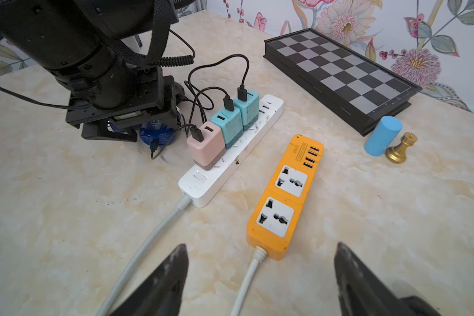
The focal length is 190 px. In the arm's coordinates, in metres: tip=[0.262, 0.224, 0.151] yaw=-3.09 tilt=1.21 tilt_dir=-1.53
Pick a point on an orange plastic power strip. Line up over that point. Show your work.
Orange plastic power strip: pixel (274, 218)
Spot straight below the gripper: (256, 300)
Offset right in the image ≈ 0.017 m
Offset up in the image ≈ 0.066 m
Image right, in the arm's axes = (cos(yaw), sin(yaw)) = (cos(-3.09), sin(-3.09)) = (-0.999, -0.052)
Image up, in the arm's axes = (-sin(yaw), cos(yaw)) = (0.052, -0.999)
Move = offset right · image right + offset up · image up = 0.017 · (-0.999, -0.052) + 0.066 · (0.052, -0.999) = (-0.014, -0.067) m
Target = tip + move = (0.262, 0.224) + (-0.014, -0.067) = (0.248, 0.157) m
Length of the move = √((-0.014)² + (-0.067)²) = 0.068 m
Lined up already (within 0.02 m)? 0.068 ≥ 0.02, so no
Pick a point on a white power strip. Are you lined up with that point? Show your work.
White power strip: pixel (201, 182)
Spot straight below the gripper: (256, 300)
Offset right in the image ≈ -0.075 m
Offset up in the image ≈ 0.111 m
Image right, in the arm's axes = (cos(yaw), sin(yaw)) = (cos(-3.09), sin(-3.09)) = (-0.999, -0.052)
Image up, in the arm's axes = (-sin(yaw), cos(yaw)) = (0.052, -0.999)
Move = offset right · image right + offset up · image up = -0.075 · (-0.999, -0.052) + 0.111 · (0.052, -0.999) = (0.081, -0.107) m
Target = tip + move = (0.262, 0.224) + (0.081, -0.107) = (0.343, 0.117) m
Length of the move = √(0.081² + (-0.107)²) = 0.134 m
Lined up (within 0.02 m)? 0.134 ≥ 0.02, so no
